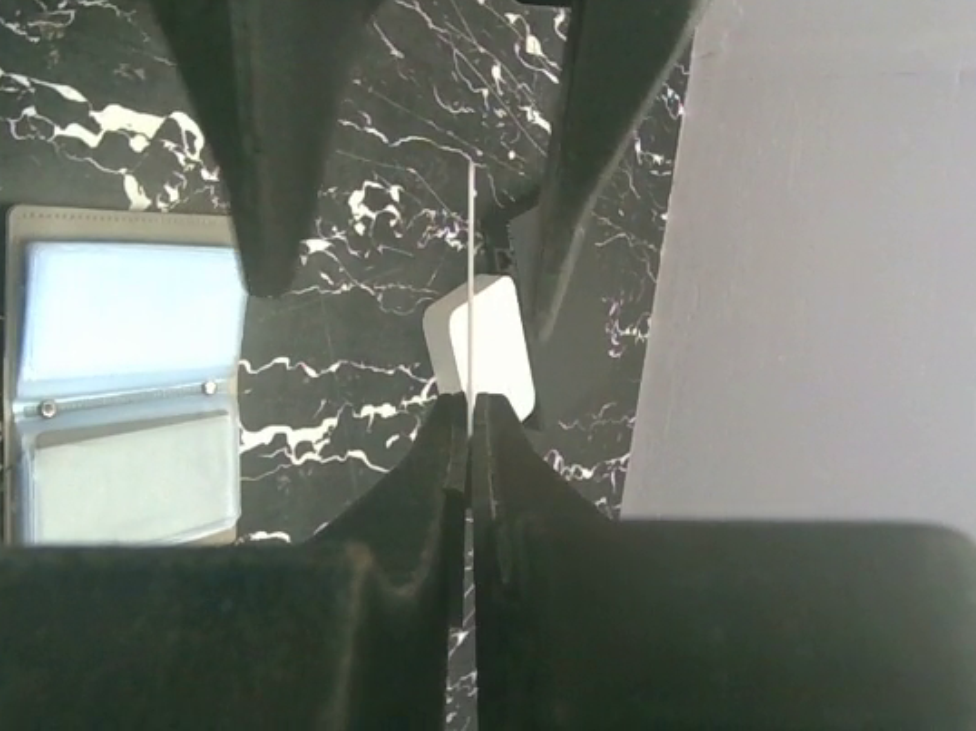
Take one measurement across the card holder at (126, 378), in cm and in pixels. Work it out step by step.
True size ≈ 10.0 cm
Edge pixels: (4, 374), (234, 379)
Size in pixels = √((234 - 4)² + (379 - 374)²) = 230 px
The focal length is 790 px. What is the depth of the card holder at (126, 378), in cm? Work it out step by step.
Distance from the camera = focal length × true size / size in pixels = 790 × 10.0 / 230 = 34.3 cm
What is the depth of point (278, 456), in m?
0.41
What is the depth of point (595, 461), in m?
0.68
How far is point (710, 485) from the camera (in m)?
0.69
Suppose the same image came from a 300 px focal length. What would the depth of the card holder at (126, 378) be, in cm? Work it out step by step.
Distance from the camera = focal length × true size / size in pixels = 300 × 10.0 / 230 = 13.0 cm
